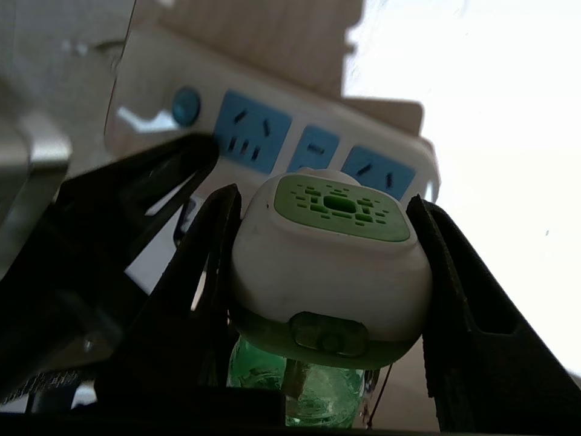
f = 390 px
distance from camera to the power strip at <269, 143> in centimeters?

19.8

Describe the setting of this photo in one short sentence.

It is a dim, cluttered spot with a bright white area on the right.

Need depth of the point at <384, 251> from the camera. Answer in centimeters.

8.5

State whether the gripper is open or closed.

Closed around an object

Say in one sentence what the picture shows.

Black gripper fingers hold a white and green device with a clear green container beneath it, in front of a pale power strip with blue sockets.

